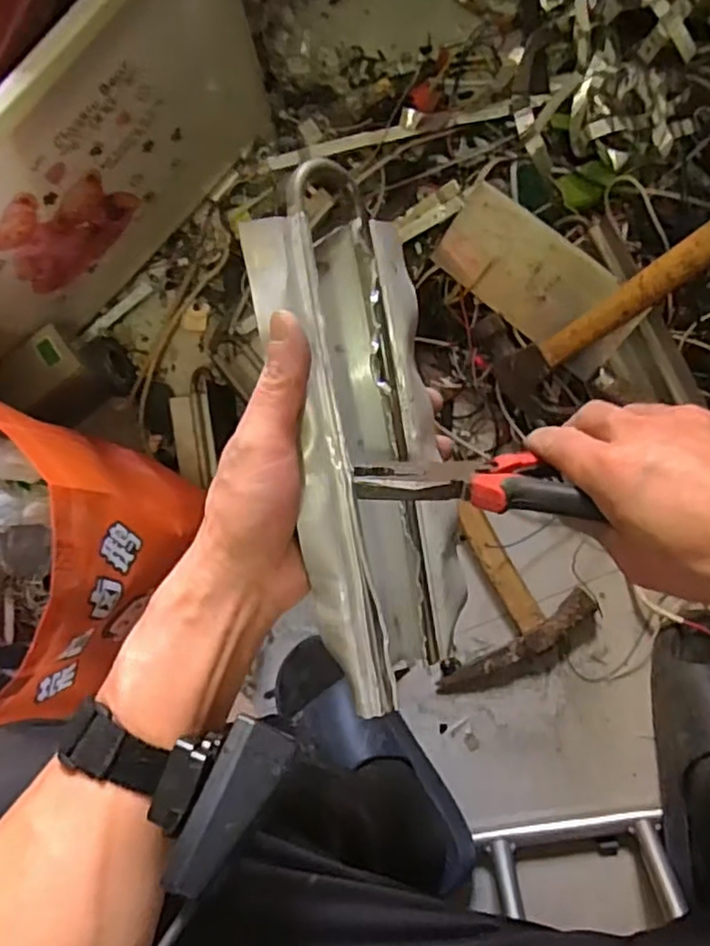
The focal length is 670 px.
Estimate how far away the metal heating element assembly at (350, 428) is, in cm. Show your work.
Edge pixels: (290, 175), (396, 708)
True span ≈ 29.1 cm
Span in pixels = √((396 − 290)² + (708 − 175)²) = 543 px
Depth = focal length × true span / span in pixels = 670 × 29.1 / 543 = 35.9 cm
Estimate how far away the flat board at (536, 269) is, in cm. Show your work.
Edge pixels: (453, 219), (620, 345)
True span ≈ 21.1 cm
Span in pixels = √((620 − 453)² + (345 − 219)²) = 209 px
Depth = focal length × true span / span in pixels = 670 × 21.1 / 209 = 67.6 cm
